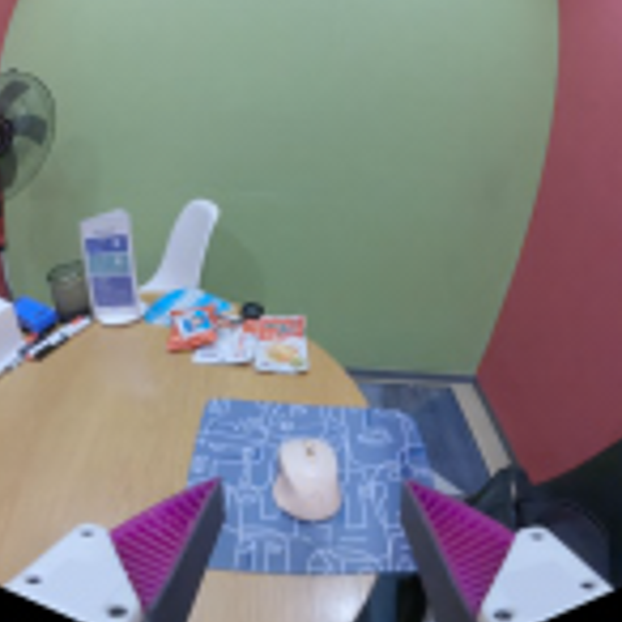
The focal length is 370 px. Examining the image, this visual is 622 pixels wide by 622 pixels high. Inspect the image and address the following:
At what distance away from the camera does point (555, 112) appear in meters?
1.132

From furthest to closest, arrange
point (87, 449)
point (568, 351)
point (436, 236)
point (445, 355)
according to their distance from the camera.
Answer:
point (445, 355) > point (436, 236) > point (568, 351) > point (87, 449)

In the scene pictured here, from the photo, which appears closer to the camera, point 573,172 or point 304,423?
point 304,423

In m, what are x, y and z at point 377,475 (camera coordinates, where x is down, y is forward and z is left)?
(0.196, 0.415, -0.080)

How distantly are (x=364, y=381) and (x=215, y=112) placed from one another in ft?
4.418

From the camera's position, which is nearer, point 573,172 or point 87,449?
point 87,449

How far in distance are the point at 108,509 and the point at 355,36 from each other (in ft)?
4.758

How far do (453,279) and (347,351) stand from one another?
586 mm

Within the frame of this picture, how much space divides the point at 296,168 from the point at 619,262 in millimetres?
1172

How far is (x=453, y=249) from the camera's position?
4.815ft

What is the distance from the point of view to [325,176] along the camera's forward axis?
1.313m

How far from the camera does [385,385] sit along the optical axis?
1760mm

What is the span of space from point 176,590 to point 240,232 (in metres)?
1.399

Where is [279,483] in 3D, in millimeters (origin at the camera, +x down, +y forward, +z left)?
(185, 371, 35)

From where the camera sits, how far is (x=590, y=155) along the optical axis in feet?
3.196

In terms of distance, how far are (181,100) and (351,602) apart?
4.743ft

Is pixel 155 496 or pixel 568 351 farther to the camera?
pixel 568 351

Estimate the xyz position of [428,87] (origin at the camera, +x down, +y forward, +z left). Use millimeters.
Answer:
(-836, 1141, -423)

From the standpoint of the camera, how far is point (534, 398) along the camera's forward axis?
1.289 meters

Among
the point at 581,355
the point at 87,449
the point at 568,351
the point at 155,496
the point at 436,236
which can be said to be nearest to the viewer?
the point at 155,496

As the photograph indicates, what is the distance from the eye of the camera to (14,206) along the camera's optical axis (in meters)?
1.227

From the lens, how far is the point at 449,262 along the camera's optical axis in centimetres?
149.9

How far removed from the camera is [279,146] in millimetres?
1250
